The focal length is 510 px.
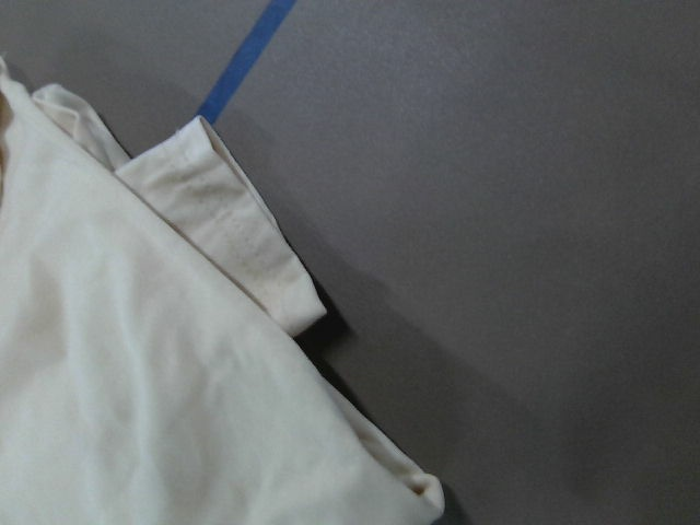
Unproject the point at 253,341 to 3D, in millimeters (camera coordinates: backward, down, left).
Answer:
(-178, 28, 34)

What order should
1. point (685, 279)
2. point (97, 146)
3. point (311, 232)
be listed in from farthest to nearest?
point (97, 146) → point (311, 232) → point (685, 279)

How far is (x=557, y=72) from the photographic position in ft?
0.52

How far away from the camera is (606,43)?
0.505 feet

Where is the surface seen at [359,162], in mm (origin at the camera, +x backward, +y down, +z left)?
(-183, -36, -3)

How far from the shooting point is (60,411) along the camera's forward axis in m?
0.21

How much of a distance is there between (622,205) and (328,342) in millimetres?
106

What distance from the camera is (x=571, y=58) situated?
0.16 m

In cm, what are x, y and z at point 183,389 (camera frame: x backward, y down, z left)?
(-18.4, 4.7, 6.1)

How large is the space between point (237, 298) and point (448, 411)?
0.272 ft

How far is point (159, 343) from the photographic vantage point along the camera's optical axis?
7.47 inches

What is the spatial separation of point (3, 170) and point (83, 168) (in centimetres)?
4.8

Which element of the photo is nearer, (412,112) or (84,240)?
(412,112)

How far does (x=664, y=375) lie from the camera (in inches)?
5.74

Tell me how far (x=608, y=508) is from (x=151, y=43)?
0.805 ft

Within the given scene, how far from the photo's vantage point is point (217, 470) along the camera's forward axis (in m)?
0.18

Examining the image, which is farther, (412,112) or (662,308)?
(412,112)

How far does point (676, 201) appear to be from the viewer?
0.15m

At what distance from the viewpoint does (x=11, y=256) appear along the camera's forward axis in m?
0.22

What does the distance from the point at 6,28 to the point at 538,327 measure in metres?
0.29

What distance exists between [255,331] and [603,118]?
0.13 m

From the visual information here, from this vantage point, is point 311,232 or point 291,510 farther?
point 311,232

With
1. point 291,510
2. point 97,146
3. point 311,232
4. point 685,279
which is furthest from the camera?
point 97,146
